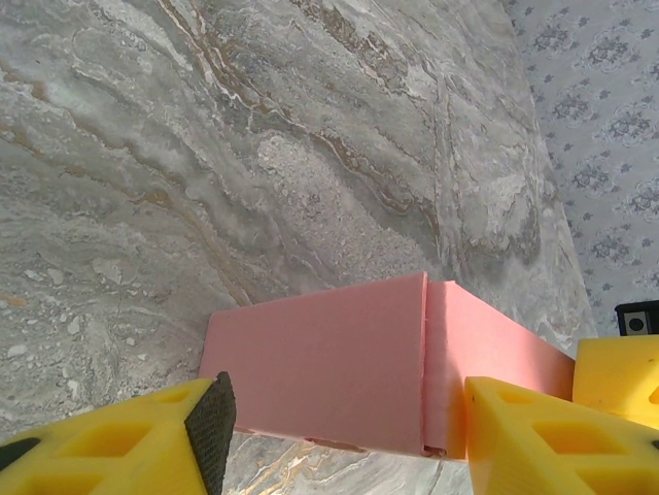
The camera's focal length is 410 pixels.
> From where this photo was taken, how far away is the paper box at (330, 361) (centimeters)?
approx. 11 centimeters
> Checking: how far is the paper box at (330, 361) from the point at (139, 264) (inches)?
approx. 3 inches
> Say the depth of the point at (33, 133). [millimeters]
approx. 132 millimeters
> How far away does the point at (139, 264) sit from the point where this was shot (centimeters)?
approx. 15 centimeters
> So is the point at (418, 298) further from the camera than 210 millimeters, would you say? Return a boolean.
false
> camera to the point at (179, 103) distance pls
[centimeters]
approx. 17 centimeters
